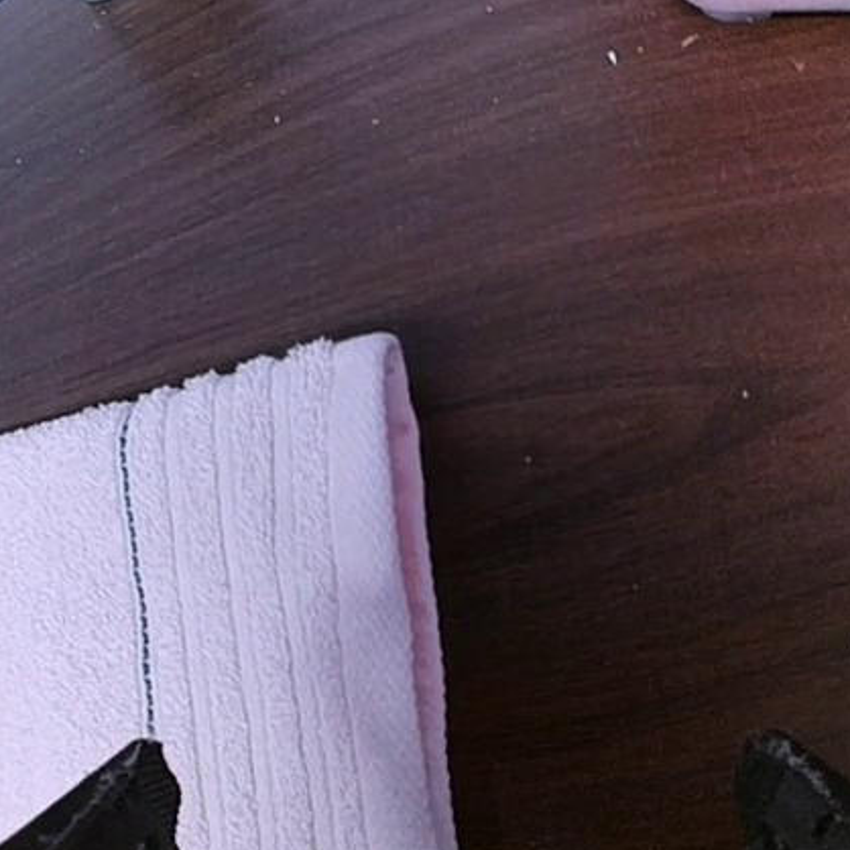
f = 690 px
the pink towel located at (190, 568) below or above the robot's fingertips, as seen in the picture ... above
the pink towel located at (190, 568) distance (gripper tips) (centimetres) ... 8.1
